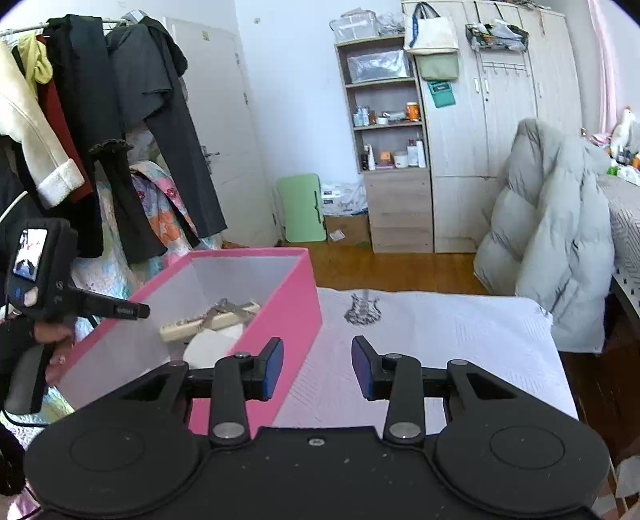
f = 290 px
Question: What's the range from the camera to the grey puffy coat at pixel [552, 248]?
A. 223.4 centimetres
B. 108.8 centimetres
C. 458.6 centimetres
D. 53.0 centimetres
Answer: D.

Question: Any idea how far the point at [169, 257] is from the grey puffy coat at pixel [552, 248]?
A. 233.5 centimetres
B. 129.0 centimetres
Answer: B.

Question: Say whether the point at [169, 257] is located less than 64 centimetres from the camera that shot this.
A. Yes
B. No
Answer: B.

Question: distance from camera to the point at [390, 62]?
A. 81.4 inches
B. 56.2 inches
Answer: B.

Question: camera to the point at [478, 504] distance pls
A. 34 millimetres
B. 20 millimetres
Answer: A.

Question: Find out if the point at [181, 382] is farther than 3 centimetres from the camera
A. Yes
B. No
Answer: A.

